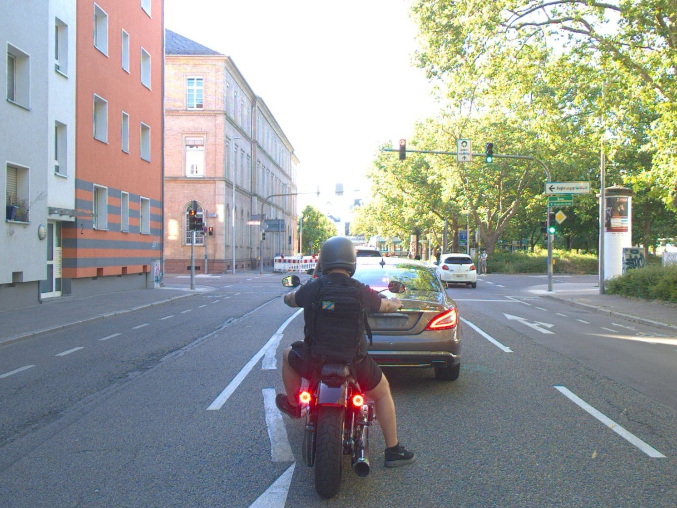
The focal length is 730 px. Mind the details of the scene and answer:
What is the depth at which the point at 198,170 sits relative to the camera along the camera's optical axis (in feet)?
161

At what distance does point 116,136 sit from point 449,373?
19.9 m

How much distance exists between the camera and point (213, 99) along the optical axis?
48575mm

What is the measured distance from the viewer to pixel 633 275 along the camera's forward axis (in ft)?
77.6

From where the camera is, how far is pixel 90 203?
23.2 metres

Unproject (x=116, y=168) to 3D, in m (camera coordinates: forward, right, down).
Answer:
(25.70, -7.64, -2.81)

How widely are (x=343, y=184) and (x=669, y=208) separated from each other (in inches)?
1179

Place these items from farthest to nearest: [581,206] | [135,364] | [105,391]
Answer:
[581,206] → [135,364] → [105,391]

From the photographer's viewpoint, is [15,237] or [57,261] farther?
[57,261]

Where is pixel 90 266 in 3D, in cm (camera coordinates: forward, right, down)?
(2322, -771, 38)

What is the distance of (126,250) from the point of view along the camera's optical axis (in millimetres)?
26767

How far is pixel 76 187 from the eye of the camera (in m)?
22.3

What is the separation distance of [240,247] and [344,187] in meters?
9.46

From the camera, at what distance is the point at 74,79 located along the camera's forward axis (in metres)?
22.1

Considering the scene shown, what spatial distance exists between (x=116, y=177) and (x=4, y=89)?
807 centimetres

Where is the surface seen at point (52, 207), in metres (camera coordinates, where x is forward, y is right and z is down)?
(20.59, -7.85, -1.22)

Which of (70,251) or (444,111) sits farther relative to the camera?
(444,111)

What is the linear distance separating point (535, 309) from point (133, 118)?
16.1m

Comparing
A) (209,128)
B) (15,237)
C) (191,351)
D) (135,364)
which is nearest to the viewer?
(135,364)

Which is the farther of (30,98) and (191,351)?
(30,98)

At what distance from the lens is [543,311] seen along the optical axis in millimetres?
19991

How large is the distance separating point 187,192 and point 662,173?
110 feet

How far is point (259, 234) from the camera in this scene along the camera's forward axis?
209ft
